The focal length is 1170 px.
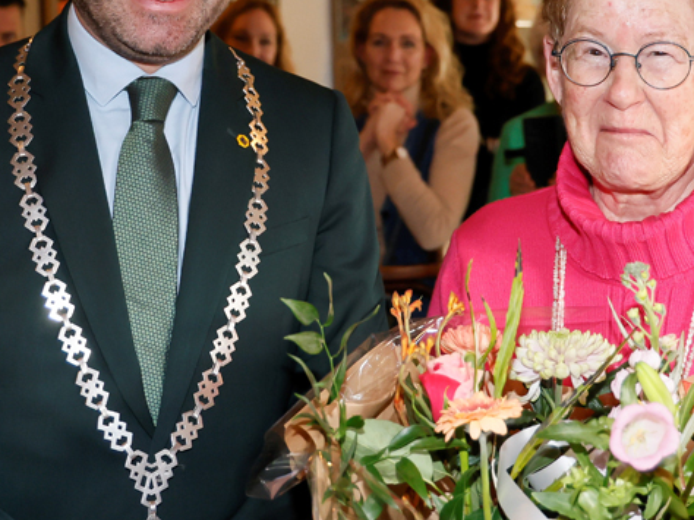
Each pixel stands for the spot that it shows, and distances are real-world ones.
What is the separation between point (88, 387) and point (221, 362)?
0.42ft

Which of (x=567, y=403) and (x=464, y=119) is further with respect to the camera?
(x=464, y=119)

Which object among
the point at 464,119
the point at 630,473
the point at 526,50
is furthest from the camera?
the point at 526,50

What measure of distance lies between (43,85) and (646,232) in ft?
2.02

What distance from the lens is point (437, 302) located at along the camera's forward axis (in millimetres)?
1141

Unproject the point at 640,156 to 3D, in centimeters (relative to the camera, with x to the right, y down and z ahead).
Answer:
(28, -10, 110)

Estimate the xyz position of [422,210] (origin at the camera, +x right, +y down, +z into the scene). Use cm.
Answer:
(20, -13, 312)

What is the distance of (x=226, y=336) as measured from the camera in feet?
3.77

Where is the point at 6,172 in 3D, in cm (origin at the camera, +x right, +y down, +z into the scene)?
(-32, -8, 112)

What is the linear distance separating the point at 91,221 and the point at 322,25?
6.01 metres

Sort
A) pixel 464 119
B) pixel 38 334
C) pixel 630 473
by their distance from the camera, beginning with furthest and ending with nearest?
pixel 464 119 > pixel 38 334 > pixel 630 473

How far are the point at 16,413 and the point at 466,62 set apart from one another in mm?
2940

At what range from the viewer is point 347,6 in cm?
669

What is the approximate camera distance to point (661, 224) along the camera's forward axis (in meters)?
1.13

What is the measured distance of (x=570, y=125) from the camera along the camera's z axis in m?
1.13

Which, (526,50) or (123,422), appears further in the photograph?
(526,50)

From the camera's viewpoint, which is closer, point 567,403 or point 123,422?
point 567,403

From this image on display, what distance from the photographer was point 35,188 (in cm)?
112

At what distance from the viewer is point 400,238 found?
128 inches

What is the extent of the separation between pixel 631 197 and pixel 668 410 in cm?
50

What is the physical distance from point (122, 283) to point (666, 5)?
1.91 feet

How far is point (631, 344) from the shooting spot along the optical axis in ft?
2.73

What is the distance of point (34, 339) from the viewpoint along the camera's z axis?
1099 millimetres
